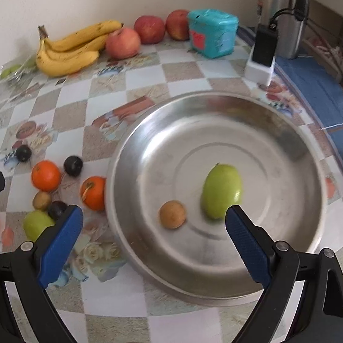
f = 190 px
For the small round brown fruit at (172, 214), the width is 2.6 cm.
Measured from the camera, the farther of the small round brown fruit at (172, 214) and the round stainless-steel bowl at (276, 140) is the round stainless-steel bowl.
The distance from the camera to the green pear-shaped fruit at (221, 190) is 15.2 cm.
